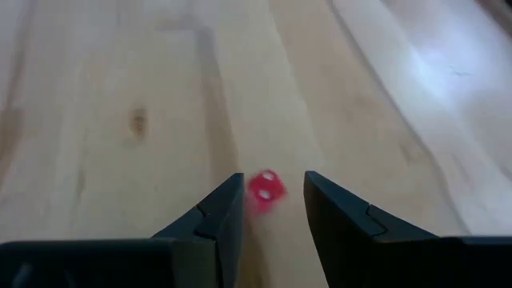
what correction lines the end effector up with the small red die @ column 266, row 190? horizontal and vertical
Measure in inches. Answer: left: 0.2 / down: 0.3
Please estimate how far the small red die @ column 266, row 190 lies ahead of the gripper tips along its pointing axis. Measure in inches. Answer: 0.3
